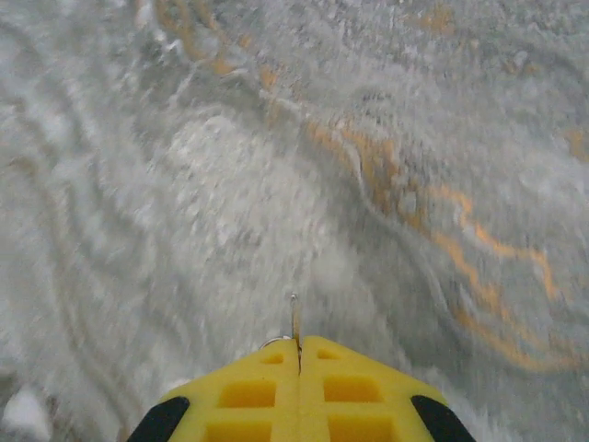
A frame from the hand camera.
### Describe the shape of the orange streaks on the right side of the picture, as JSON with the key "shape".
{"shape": "wavy"}

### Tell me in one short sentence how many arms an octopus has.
An octopus has eight arms.

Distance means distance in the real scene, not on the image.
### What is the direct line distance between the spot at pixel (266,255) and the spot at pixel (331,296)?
Roughly 0.023m.

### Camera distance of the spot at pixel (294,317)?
Estimated at 0.109m.

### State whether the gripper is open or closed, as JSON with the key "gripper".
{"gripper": "closed"}

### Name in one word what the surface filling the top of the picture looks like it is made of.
Stone

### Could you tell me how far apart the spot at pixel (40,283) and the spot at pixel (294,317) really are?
My estimate is 0.094m.

